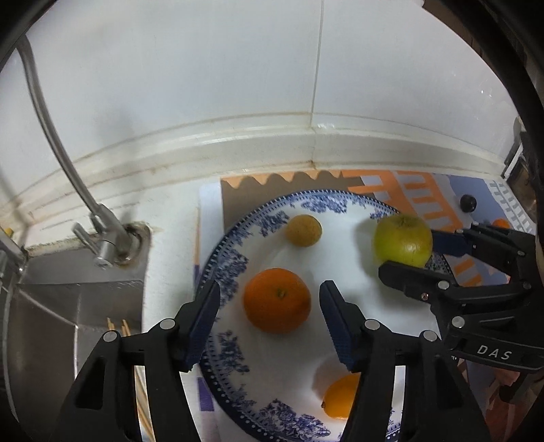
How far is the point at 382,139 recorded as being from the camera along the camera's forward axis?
0.224 meters

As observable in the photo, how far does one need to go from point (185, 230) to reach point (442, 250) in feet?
0.726

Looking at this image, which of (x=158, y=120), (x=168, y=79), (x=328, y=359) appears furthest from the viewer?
(x=158, y=120)

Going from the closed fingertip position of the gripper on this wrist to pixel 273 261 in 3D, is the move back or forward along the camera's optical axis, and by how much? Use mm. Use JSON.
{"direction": "forward", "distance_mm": 24}

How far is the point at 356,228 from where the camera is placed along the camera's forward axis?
0.573 feet

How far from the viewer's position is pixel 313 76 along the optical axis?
167 mm

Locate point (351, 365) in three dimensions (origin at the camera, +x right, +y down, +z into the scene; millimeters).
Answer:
(31, 51, 63)

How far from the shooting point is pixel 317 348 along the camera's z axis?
0.119 m

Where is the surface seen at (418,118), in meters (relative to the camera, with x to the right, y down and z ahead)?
(0.216, -0.163, 0.213)

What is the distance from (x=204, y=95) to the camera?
166mm

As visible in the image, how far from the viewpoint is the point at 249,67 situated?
15.1 cm

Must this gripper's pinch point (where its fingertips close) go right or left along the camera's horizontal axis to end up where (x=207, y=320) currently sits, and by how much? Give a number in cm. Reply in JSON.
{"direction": "left", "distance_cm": 2.9}

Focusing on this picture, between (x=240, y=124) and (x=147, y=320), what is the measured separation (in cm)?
20.3

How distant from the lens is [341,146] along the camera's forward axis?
22.7 centimetres

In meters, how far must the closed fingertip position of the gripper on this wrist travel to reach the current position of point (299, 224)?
0.053

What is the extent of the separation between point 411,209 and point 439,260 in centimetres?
7.6

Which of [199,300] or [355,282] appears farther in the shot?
[355,282]

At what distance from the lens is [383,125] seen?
222 millimetres

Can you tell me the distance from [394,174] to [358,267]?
6.20 inches

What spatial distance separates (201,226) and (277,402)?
0.152m

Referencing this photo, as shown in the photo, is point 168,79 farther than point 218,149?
No

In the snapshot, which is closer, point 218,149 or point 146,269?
point 146,269

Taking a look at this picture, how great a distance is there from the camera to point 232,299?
13.3 centimetres

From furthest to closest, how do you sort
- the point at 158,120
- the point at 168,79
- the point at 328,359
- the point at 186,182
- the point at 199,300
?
the point at 186,182 > the point at 158,120 > the point at 168,79 > the point at 328,359 > the point at 199,300

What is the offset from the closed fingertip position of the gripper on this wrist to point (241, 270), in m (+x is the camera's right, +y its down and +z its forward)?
(-0.020, -0.006, 0.016)

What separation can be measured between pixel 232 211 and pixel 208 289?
98 mm

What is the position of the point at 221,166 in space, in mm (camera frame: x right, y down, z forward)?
(-53, -71, 219)
